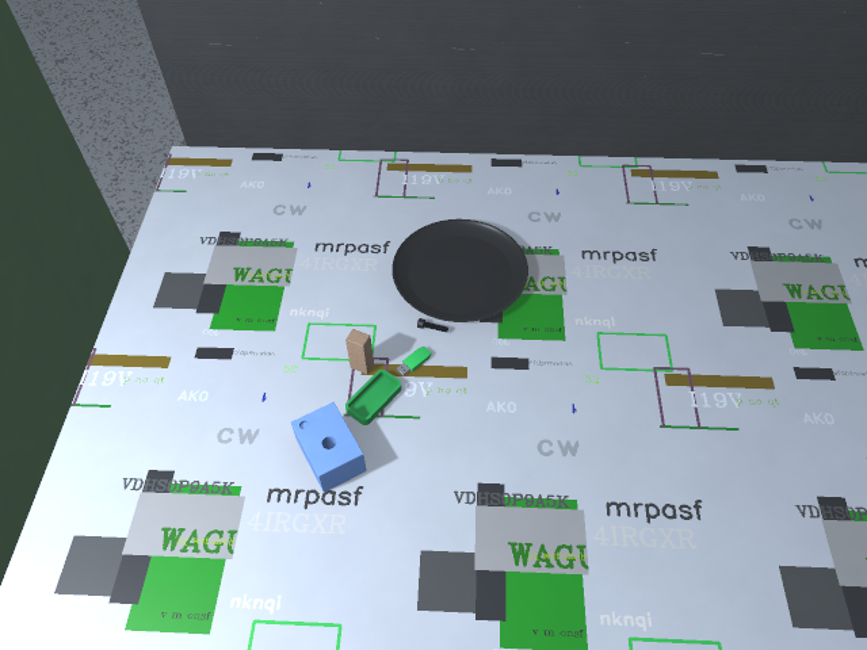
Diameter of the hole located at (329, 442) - 0.6 in
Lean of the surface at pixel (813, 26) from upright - 0 degrees
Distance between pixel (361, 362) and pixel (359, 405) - 2.0 in
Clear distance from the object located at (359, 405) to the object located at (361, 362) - 0.5 in
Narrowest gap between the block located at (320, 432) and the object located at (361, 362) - 2.7 in
